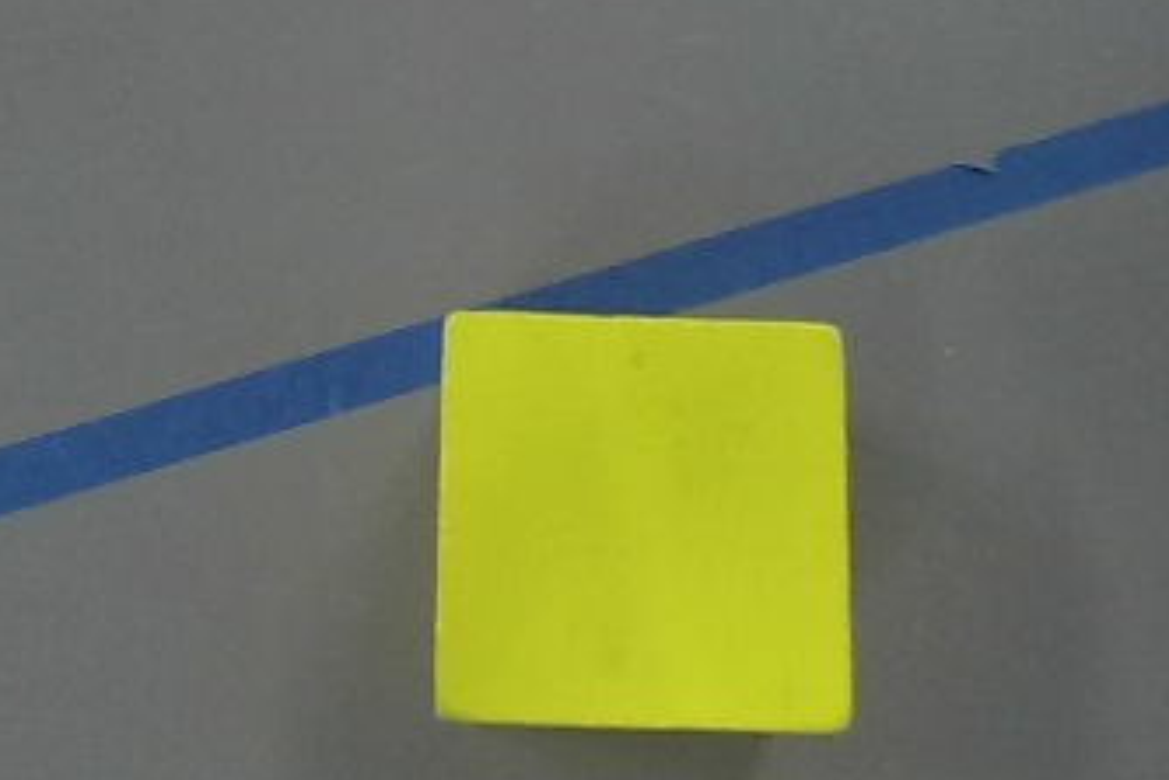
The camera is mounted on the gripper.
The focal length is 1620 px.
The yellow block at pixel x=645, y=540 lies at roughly 19 cm from the camera.
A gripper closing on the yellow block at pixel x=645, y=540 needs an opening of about 5 cm.
